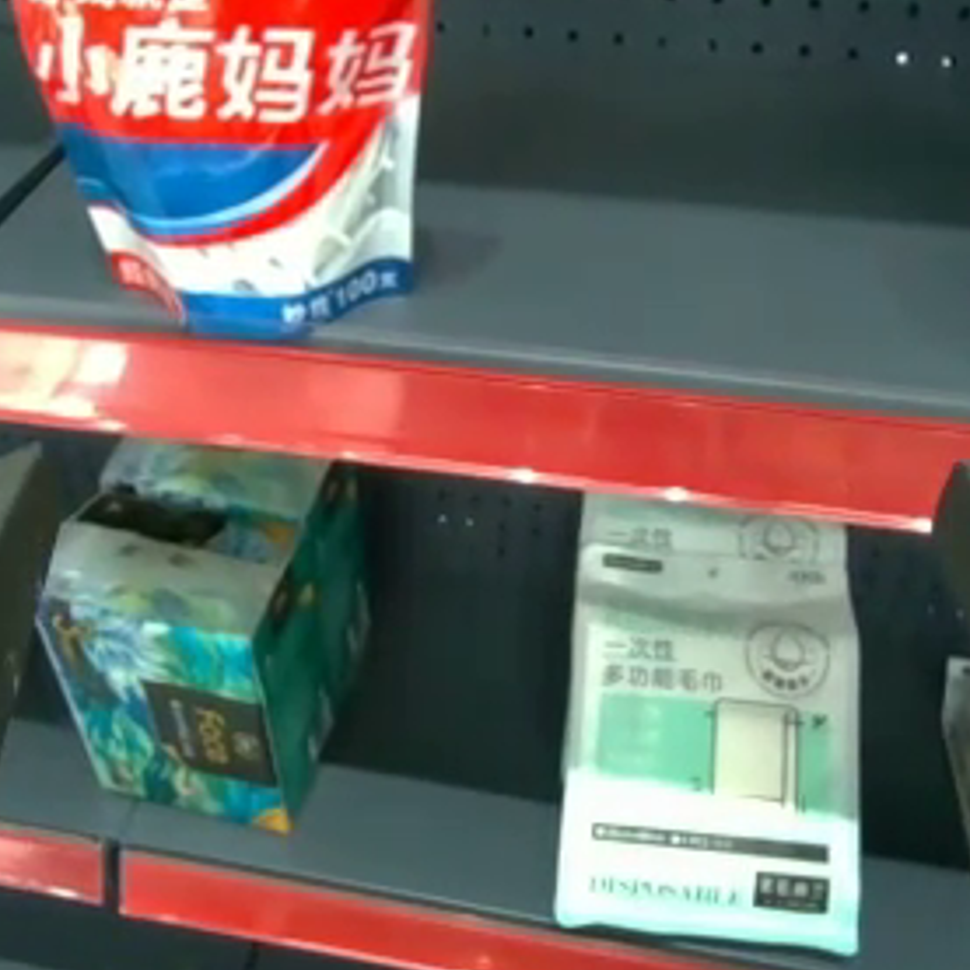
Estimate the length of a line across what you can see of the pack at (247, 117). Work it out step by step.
Real span ≈ 12.3 cm
Edge pixels: (54, 117), (418, 117)
Span in pixels = 418 - 54 = 364 px
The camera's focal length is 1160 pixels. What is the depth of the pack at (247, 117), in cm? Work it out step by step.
Depth = focal length * real span / span in pixels = 1160 * 12.3 / 364 = 39.2 cm
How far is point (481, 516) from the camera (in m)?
0.808
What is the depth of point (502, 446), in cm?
40.8
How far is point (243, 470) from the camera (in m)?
0.655
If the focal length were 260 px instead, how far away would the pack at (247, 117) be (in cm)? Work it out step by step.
Depth = focal length * real span / span in pixels = 260 * 12.3 / 364 = 8.8 cm
